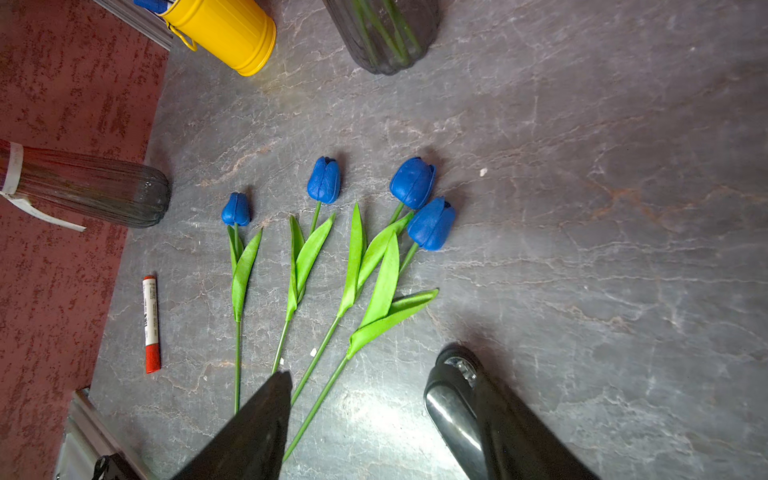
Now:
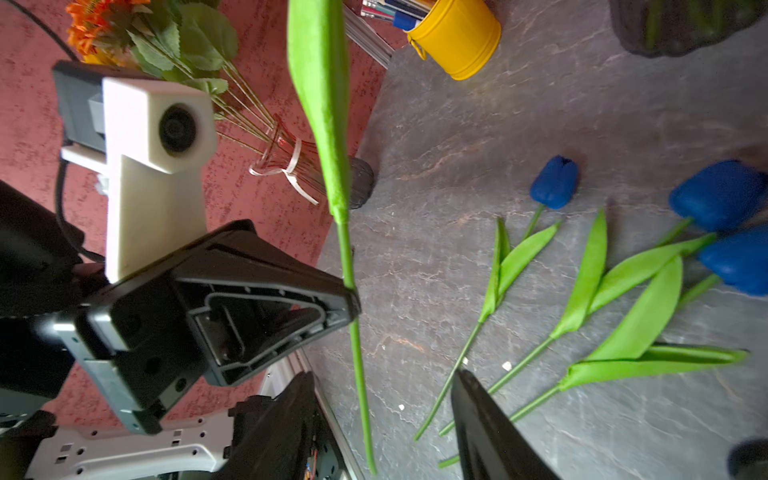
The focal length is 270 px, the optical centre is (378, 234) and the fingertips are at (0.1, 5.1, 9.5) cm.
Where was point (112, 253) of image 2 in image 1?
out of view
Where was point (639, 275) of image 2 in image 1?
[381, 249]
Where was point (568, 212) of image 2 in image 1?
[341, 204]
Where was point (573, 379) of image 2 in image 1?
[354, 345]
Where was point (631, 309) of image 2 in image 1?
[377, 278]
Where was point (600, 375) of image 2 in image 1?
[369, 336]
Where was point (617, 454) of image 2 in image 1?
[387, 391]
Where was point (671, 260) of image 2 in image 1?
[392, 235]
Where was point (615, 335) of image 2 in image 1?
[372, 301]
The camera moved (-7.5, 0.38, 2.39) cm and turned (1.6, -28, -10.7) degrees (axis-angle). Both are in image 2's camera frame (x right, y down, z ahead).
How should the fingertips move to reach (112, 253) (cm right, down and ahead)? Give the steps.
Same point in image 1: out of view, so can't triangulate
Depth ≈ 12.0 cm
Right of the camera = (x - centre x) · depth / focal length = (112 - 378) · 12.0 / 270 = -11.8 cm
Down from the camera = (y - centre y) · depth / focal length = (253 - 234) · 12.0 / 270 = 0.8 cm
From the fingertips = (right, down, depth) - fingertips = (-11.8, 0.8, 12.0) - (0.1, 5.1, 9.5) = (-11.9, -4.3, 2.5) cm
If I closed now, would that point be between the fingertips? no
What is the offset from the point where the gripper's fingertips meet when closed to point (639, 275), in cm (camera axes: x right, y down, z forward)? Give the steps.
Same point in image 1: (381, 249)
Lens distortion: small
With the camera's turn undone = (381, 249) rotated by (-1.6, 28, 10.7) degrees = (520, 273)
Parallax in x = 520 - 639 = -119 px
Pixels from centre = 520 - 378 = 142 px
Depth = (focal length · move right - pixels from centre · move ahead) / parallax = (270 · (-7.5) - 142 · 2.39) / (-119) = (-2025 - 339.38) / (-119) = -2364.38 / (-119) = 19.9 cm
Right of the camera ≈ 19.3 cm
Down from the camera ≈ 2.8 cm
From the fingertips = (right, down, depth) - fingertips = (19.3, 2.8, 19.9) - (0.1, 5.1, 9.5) = (19.2, -2.3, 10.4) cm
If I closed now, would that point be between the fingertips? no
